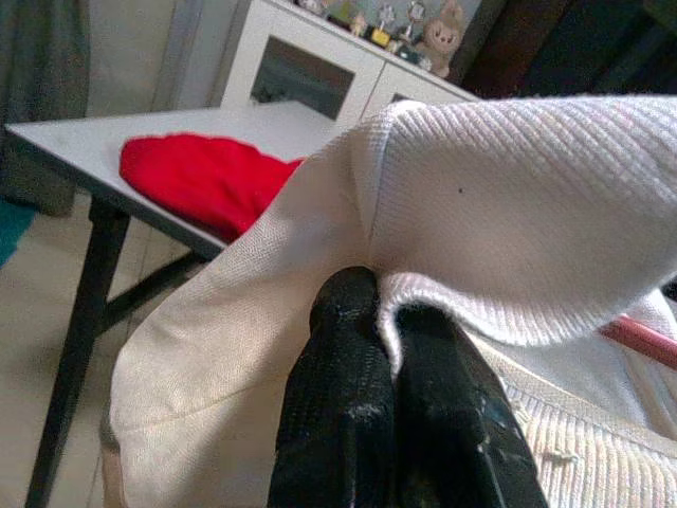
<question>What's nearer the camera in this picture, pixel (248, 304) or pixel (392, 112)?
1) pixel (248, 304) 2) pixel (392, 112)</question>
<answer>2</answer>
<question>In this picture, how far from the camera is pixel (459, 129)?
1) 2.6in 2) 1.4in</question>
<answer>1</answer>
<question>What distance separates pixel (358, 345) from pixel (459, 129)?
1) 1.4in 2) 0.8in 3) 0.5in</question>
<answer>1</answer>
<question>Now find how far pixel (263, 43) is from pixel (396, 247).
1) 28.3in 2) 43.1in</question>
<answer>2</answer>
<question>What's nearer the camera in this picture, pixel (263, 43) or pixel (516, 309)?
1) pixel (263, 43) 2) pixel (516, 309)</question>
<answer>2</answer>
<question>Depth of pixel (396, 247) from the viewer?
1) 3.2in 2) 2.1in</question>
<answer>1</answer>
